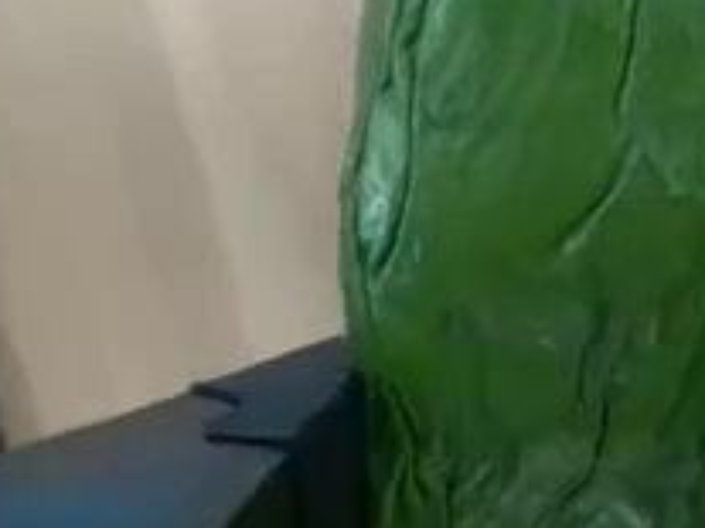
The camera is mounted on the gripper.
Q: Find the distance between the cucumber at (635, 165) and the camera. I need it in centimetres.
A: 7.6 centimetres.
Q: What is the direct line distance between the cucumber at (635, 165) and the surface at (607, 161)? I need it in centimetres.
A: 0.2 centimetres.
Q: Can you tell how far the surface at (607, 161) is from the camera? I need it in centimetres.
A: 7.6 centimetres.
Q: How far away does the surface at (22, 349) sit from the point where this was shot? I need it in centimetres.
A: 12.7 centimetres.
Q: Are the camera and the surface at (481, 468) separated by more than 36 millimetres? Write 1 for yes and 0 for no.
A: 1
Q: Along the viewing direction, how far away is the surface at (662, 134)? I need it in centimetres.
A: 7.5 centimetres.
